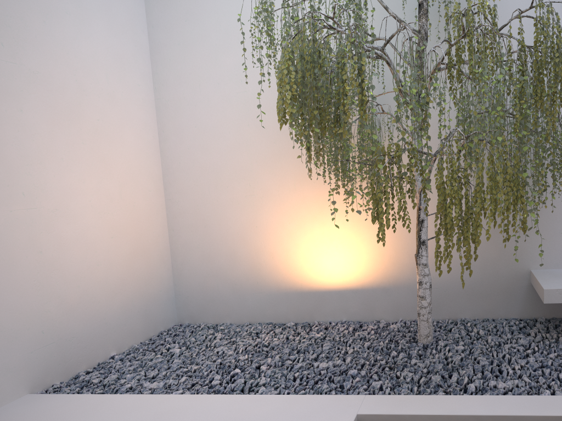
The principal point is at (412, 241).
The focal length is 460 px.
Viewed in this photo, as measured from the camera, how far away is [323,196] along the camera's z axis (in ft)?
13.0

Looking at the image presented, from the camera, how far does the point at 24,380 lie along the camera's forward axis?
281 cm

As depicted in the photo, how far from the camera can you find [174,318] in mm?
4238

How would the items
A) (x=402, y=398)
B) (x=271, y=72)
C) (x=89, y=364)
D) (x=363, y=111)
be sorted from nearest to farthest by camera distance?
(x=363, y=111) → (x=402, y=398) → (x=89, y=364) → (x=271, y=72)

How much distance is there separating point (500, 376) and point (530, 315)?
1.20 metres

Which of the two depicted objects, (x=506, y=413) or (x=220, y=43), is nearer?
(x=506, y=413)

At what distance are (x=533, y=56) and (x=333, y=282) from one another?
2416mm

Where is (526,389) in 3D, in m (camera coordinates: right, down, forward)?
(0.66, 0.82, 2.57)

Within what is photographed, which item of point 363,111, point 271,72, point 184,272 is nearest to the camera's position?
point 363,111

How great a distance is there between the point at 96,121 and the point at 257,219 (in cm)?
136

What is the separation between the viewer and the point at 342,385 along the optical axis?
9.13ft

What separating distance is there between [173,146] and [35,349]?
193 cm

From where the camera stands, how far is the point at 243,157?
400 centimetres

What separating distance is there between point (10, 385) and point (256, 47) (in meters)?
2.47

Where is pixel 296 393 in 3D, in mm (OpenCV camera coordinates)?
(-657, 891, 2708)

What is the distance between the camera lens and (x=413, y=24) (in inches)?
145

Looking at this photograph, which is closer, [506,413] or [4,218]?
[506,413]

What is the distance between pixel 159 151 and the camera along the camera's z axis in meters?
4.09

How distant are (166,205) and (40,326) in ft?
4.93

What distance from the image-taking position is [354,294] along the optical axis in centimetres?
404

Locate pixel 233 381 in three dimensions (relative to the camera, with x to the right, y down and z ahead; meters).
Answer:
(-1.12, 0.89, 2.95)

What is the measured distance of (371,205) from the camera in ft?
12.9

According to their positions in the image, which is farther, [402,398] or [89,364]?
[89,364]
